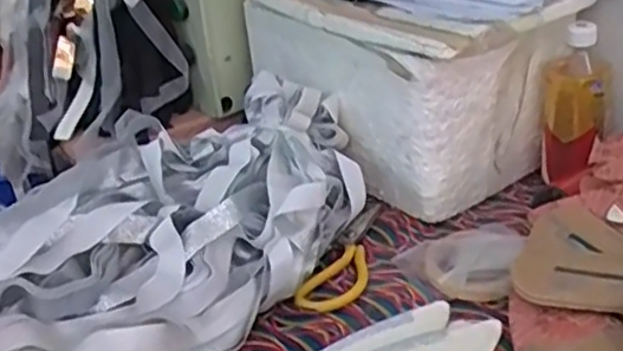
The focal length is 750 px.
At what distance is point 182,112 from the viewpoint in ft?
3.48

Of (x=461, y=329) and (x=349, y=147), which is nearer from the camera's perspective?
(x=461, y=329)

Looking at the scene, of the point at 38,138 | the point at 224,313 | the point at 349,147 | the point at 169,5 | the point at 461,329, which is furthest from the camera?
the point at 38,138

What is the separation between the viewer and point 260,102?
2.791 feet

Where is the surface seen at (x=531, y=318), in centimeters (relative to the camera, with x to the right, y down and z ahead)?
(17.2, 11.2, 58.5)

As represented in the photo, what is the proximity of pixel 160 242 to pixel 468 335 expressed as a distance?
28.8 cm

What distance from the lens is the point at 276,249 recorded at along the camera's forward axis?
2.192 feet

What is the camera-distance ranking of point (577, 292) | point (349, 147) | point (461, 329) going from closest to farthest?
point (461, 329), point (577, 292), point (349, 147)

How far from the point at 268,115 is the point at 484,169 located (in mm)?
249

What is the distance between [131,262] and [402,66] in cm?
32.1

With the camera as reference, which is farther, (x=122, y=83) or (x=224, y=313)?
(x=122, y=83)

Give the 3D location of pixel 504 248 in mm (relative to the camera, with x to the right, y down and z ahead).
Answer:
(178, 68, 692)

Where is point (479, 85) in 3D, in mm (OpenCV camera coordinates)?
(174, -93, 775)

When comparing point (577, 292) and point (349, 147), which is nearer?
point (577, 292)

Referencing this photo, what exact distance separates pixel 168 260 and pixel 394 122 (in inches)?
11.20

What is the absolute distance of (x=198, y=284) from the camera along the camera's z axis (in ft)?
2.08

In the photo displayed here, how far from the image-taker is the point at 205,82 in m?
1.04

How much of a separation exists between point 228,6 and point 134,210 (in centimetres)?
42.1

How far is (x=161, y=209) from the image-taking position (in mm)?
677

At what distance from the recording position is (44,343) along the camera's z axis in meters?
0.57

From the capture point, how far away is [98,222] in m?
0.65

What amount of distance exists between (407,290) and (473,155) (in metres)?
0.18

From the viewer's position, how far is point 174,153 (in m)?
0.80
